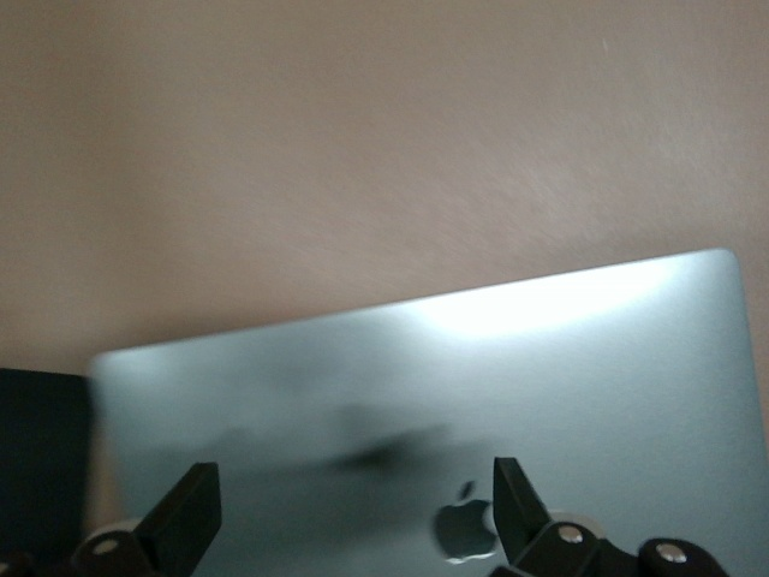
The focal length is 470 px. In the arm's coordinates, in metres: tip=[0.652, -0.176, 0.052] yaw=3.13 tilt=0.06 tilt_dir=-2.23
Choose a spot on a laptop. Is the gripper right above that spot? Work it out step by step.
Laptop: pixel (353, 427)
Spot straight below the gripper: (362, 422)
Offset right in the image ≈ -0.004 m
Offset up in the image ≈ -0.002 m
Image right, in the arm's axes = (cos(yaw), sin(yaw)) = (cos(3.13), sin(3.13)) = (-1.000, 0.012)
Image up, in the arm's axes = (-sin(yaw), cos(yaw)) = (-0.012, -1.000)
Move = offset right * image right + offset up * image up = -0.004 * (-1.000, 0.012) + (-0.002) * (-0.012, -1.000) = (0.004, 0.002) m
Target = tip + move = (0.652, -0.176) + (0.004, 0.002) = (0.656, -0.174) m
Distance to move = sqrt(0.004^2 + 0.002^2) = 0.004 m
Lined up (within 0.02 m)? 0.004 < 0.02, so yes
